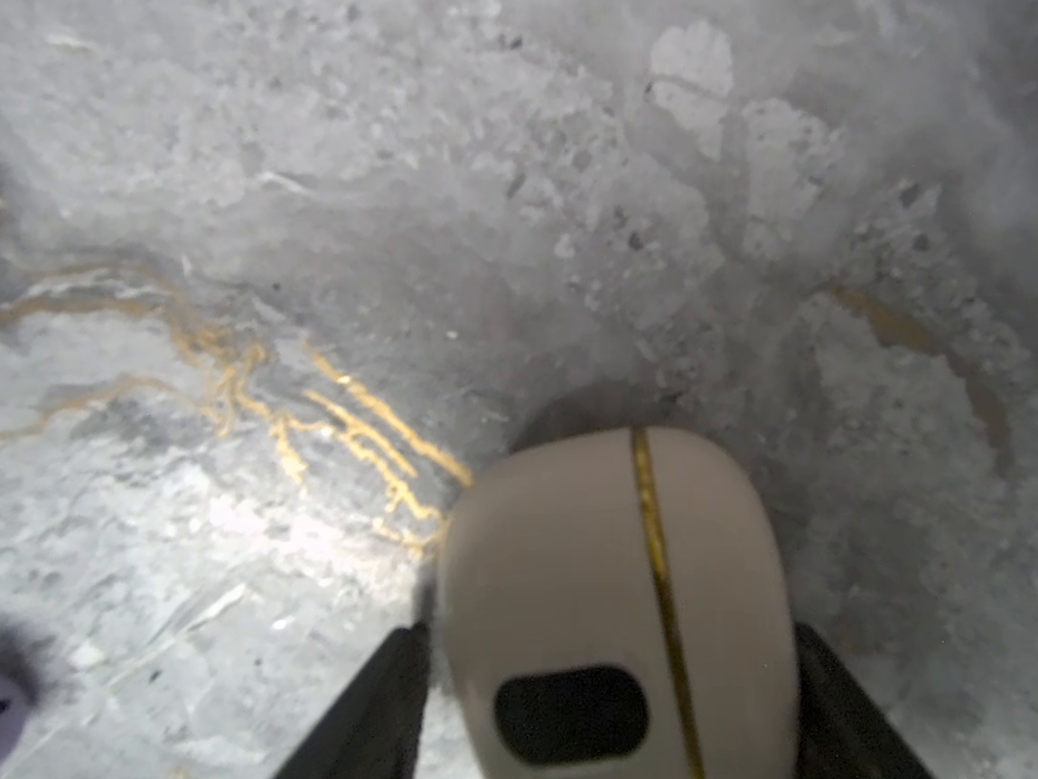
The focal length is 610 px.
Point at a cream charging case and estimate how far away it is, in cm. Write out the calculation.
Location: (613, 613)
Edges: (451, 676), (789, 609)
Apparent span = √((789 − 451)² + (676 − 609)²) = 345 px
Physical span ≈ 4.4 cm
Depth = focal length × physical span ÷ apparent span = 610 × 4.4 ÷ 345 = 7.8 cm
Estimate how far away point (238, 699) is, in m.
0.101
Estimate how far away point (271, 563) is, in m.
0.096
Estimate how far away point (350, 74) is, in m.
0.084
